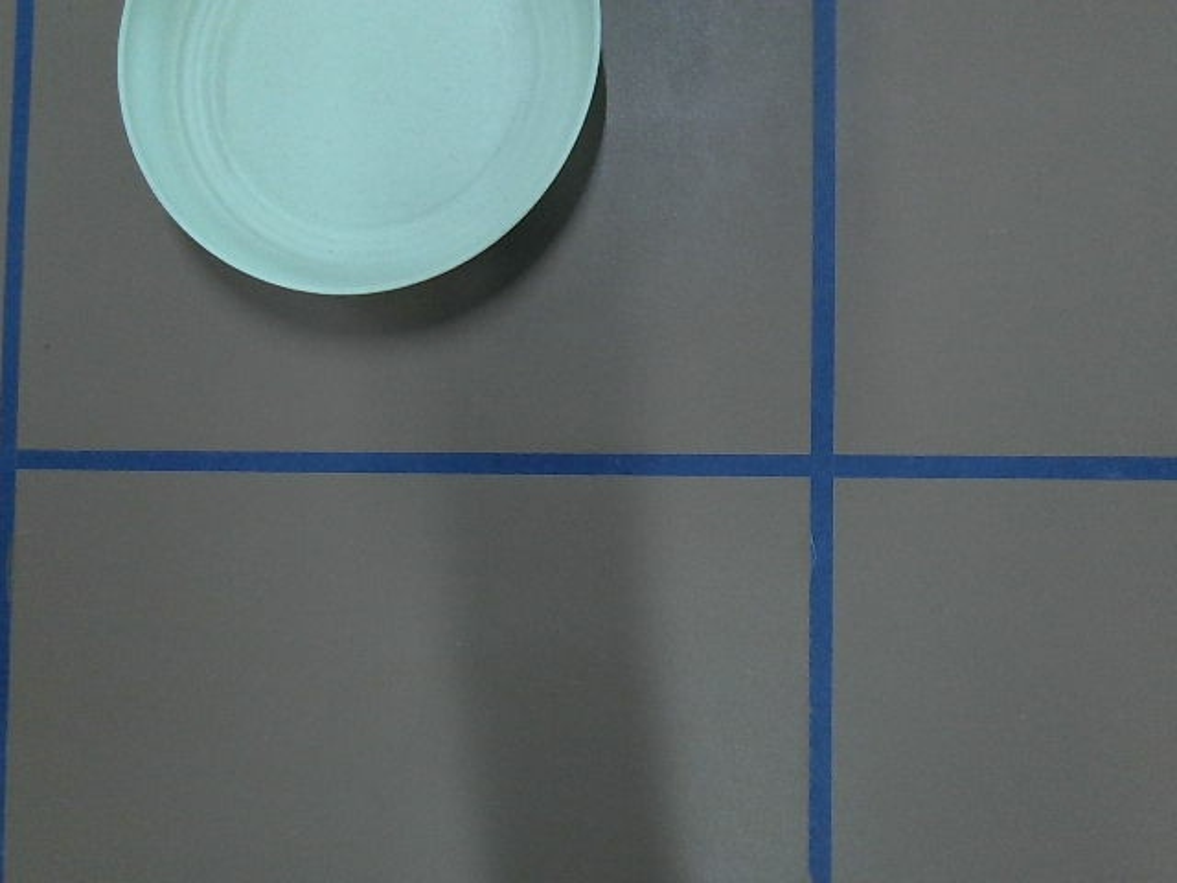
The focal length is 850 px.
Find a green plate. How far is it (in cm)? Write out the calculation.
Location: (359, 131)
Endpoints: (131, 148), (572, 148)
Span in the image = 572 − 131 = 441 px
Physical span ≈ 20.8 cm
Depth = focal length × physical span ÷ span in the image = 850 × 20.8 ÷ 441 = 40.1 cm
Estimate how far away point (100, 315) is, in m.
0.429
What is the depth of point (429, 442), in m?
0.407
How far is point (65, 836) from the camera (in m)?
0.426
